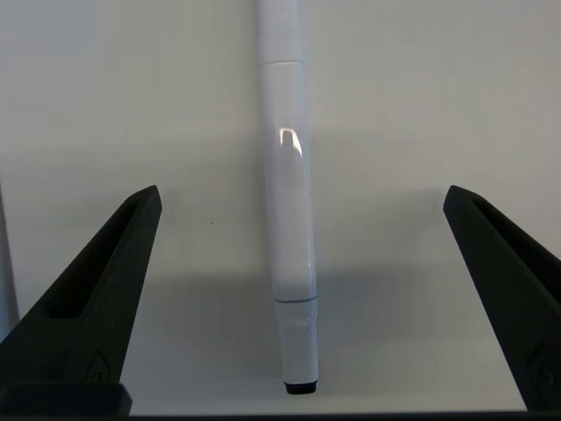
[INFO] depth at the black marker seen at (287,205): 144 mm
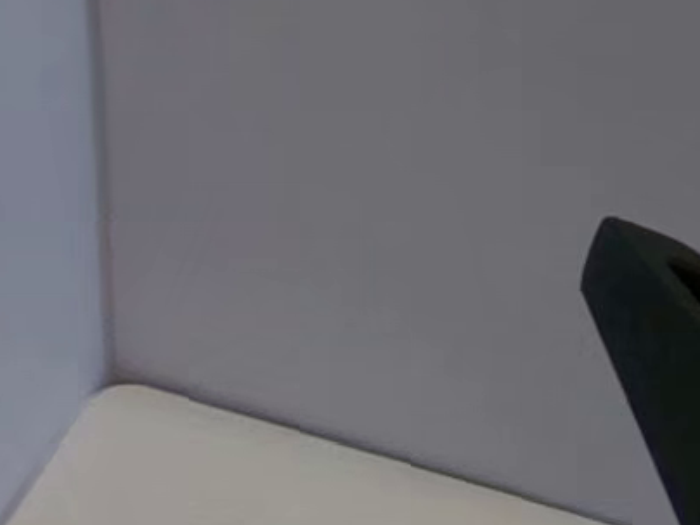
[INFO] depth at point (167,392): 681 mm
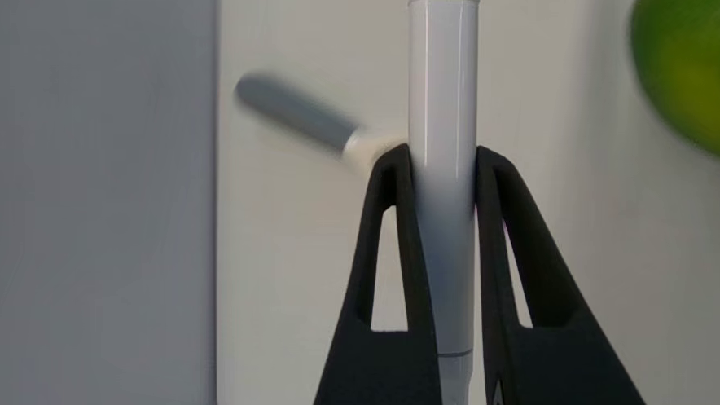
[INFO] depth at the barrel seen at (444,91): 116 mm
